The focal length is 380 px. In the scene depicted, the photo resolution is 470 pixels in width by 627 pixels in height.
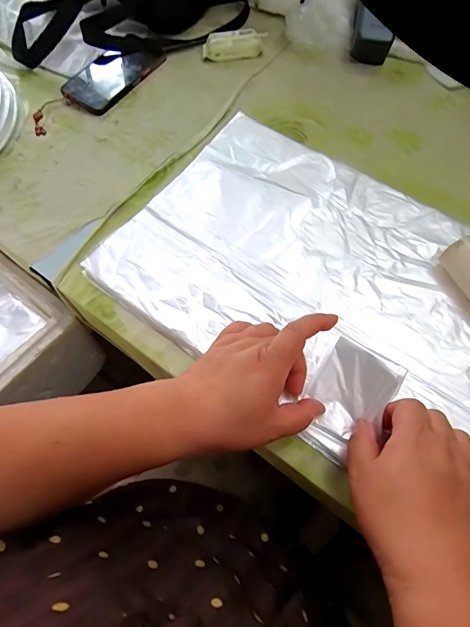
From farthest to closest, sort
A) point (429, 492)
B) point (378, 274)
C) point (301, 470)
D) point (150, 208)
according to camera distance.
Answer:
point (150, 208) > point (378, 274) > point (301, 470) > point (429, 492)

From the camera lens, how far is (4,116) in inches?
21.20

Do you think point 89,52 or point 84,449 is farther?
point 89,52

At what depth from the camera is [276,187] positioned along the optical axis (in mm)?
472

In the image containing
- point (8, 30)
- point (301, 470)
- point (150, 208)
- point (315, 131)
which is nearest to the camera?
point (301, 470)

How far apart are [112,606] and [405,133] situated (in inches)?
22.74

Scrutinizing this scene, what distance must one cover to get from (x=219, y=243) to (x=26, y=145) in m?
0.335

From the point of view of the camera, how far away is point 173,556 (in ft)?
0.950

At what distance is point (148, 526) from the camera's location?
1.019ft

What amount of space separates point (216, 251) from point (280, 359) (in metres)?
0.179

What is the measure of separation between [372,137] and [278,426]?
411 mm

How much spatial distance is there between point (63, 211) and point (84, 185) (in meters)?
0.043

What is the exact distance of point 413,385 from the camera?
1.169ft

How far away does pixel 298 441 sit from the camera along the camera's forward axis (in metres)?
0.345

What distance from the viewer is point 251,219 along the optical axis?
45.4 cm

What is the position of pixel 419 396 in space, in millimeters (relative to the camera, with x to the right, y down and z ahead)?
(170, 77, 353)

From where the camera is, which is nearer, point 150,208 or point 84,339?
point 150,208

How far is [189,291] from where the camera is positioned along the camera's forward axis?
411 mm

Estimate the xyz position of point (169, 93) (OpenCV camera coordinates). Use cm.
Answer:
(-9.8, -33.1, 57.4)

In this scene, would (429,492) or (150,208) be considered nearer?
(429,492)

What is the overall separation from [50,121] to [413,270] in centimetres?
54.6

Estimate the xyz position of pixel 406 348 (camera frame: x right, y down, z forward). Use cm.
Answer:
(16.9, 3.4, 37.4)

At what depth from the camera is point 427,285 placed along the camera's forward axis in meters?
0.406
